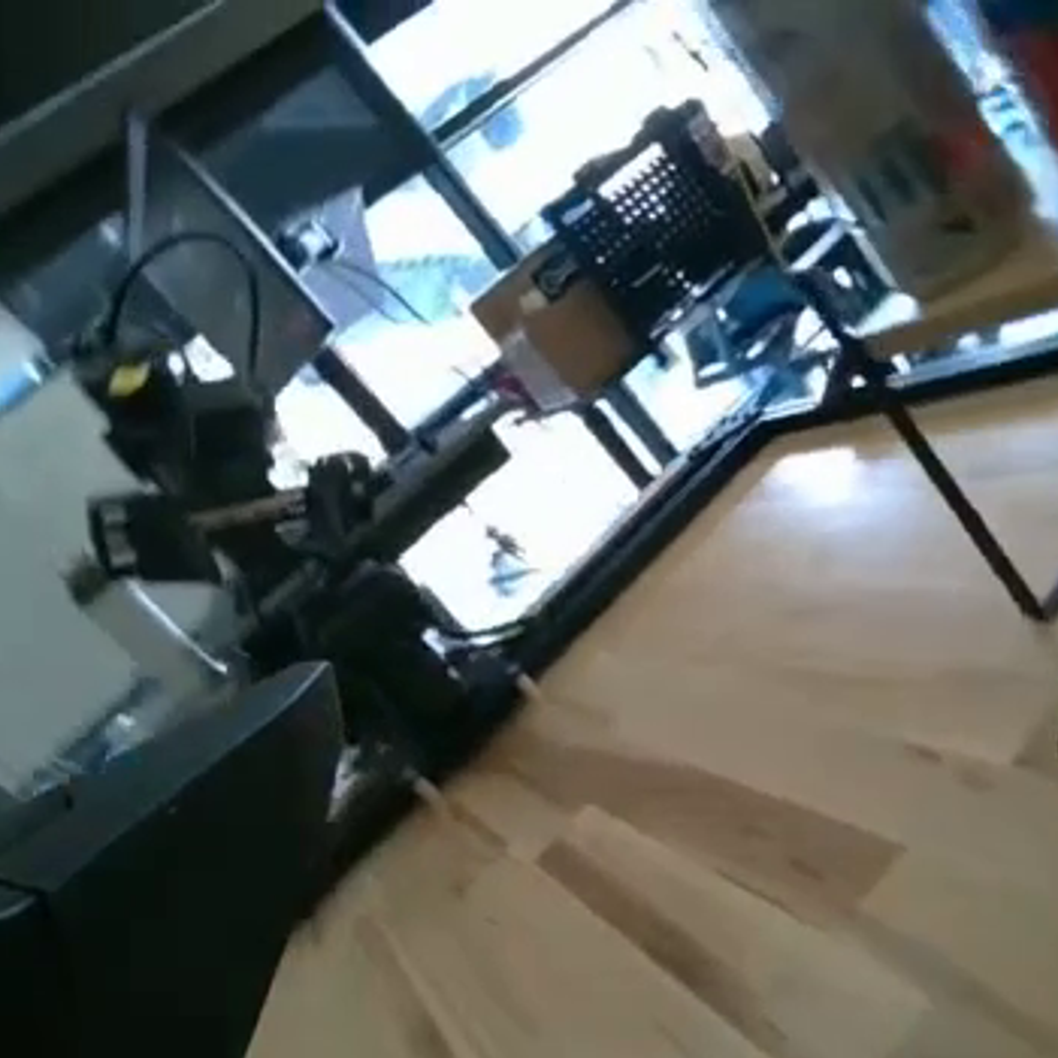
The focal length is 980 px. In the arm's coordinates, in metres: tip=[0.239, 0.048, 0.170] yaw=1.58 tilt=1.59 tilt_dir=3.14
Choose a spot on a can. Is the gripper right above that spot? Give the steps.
Can: pixel (850, 64)
Where the gripper would land: below the picture
Gap right in the picture ≈ 0.108 m
Gap up in the picture ≈ 0.254 m
Picture right, in the arm's axes = (cos(yaw), sin(yaw)) = (cos(1.58), sin(1.58)) = (-0.009, 1.000)
Picture up, in the arm's axes = (-sin(yaw), cos(yaw)) = (-1.000, -0.009)
Move = gap right × picture right + gap up × picture up = 0.108 × (-0.009, 1.000) + 0.254 × (-1.000, -0.009) = (-0.255, 0.106) m
New position = tip + move = (0.239, 0.048) + (-0.255, 0.106) = (-0.016, 0.154) m
Distance to move = √((-0.255)² + 0.106²) = 0.276 m
Lined up (within 0.02 m)? 0.276 ≥ 0.02, so no
